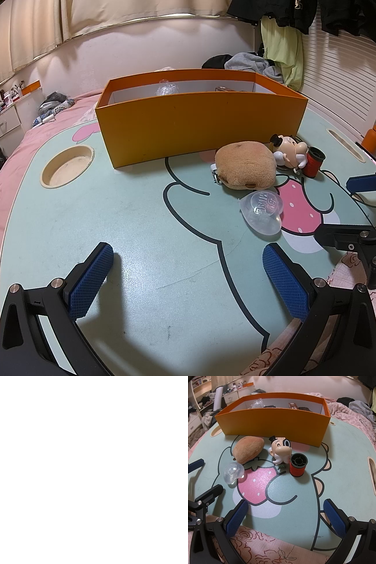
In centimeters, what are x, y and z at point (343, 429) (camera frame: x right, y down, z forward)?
(17.5, -12.1, 19.2)

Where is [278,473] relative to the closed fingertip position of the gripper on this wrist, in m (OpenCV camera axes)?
(-0.011, -0.038, 0.004)

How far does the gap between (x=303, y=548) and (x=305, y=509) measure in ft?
0.176

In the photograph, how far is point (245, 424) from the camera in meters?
0.150

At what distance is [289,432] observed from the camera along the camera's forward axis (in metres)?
0.145

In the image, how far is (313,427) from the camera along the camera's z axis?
120 mm

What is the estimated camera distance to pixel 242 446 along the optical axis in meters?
0.119

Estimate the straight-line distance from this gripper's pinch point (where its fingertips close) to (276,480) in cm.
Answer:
3.2

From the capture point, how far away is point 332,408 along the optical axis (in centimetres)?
57.5

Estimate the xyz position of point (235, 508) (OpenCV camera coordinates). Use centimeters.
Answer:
(-5.2, 4.2, 8.1)

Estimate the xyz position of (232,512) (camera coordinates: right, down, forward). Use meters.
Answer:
(-0.052, 0.043, 0.074)

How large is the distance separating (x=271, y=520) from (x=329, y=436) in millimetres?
200

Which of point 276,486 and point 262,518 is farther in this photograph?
point 276,486

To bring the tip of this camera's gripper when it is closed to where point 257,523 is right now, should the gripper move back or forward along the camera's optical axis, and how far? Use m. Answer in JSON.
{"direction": "back", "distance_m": 0.030}

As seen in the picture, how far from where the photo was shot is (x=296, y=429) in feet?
0.443

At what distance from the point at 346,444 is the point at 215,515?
29.5cm

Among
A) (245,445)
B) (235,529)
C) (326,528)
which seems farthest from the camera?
(245,445)

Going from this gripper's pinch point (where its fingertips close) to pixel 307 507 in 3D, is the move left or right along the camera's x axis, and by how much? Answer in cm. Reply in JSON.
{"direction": "right", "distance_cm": 2.6}

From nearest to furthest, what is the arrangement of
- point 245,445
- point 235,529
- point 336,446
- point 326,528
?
point 235,529 → point 326,528 → point 245,445 → point 336,446

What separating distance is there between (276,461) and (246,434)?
0.114 metres

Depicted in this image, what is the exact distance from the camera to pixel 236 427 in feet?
0.530

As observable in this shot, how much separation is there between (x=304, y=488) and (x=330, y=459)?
0.074m

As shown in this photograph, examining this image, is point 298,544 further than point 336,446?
No

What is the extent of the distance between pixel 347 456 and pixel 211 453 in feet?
1.010

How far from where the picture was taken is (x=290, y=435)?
0.493 ft

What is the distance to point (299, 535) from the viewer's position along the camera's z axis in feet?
0.286

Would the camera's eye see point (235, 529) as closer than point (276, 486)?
Yes
